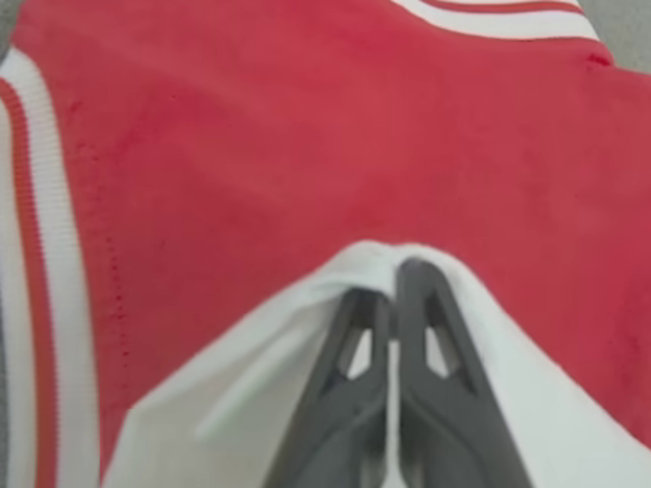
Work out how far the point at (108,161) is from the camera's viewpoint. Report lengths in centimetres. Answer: 13.9 cm.
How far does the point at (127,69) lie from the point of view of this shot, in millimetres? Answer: 141 mm.
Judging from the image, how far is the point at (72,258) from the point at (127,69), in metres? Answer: 0.038 m.
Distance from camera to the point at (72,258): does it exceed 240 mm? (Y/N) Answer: N.
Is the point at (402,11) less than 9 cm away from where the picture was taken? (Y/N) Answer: N.
